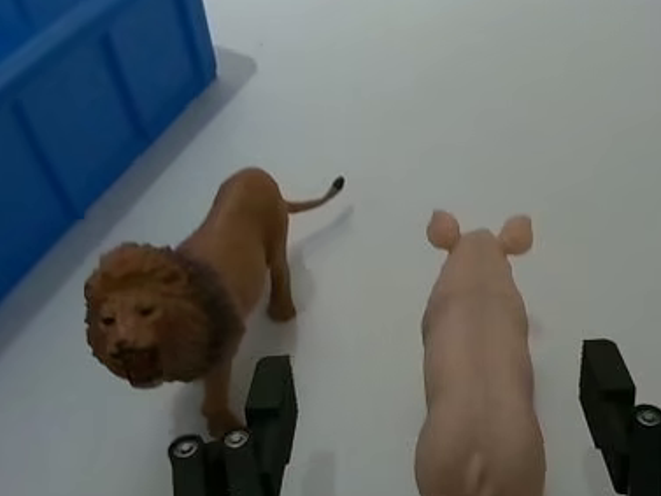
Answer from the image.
<question>does the spot at (295, 248) sit further than 11 centimeters away from the lens
Yes or no?</question>
<answer>Yes</answer>
<question>If I'm looking through this camera, how far away is the spot at (444, 25)? No need to be exact.</question>
<answer>Around 35 centimeters</answer>
<question>I'd like the distance from the camera to the spot at (242, 391). No need to be exact.</question>
<answer>Around 22 centimeters</answer>
<question>hey which is further back, the spot at (79, 249) or the spot at (649, 302)</question>
<answer>The spot at (79, 249)</answer>
<question>Estimate the camera's range to the spot at (348, 474). No need to be exact.</question>
<answer>Around 20 centimeters</answer>
<question>How far is the spot at (444, 25) from the spot at (242, 391)? No need to be exact.</question>
<answer>Around 22 centimeters</answer>
<question>Depth reading at the spot at (328, 6)? No need to be exact.</question>
<answer>Around 38 centimeters</answer>
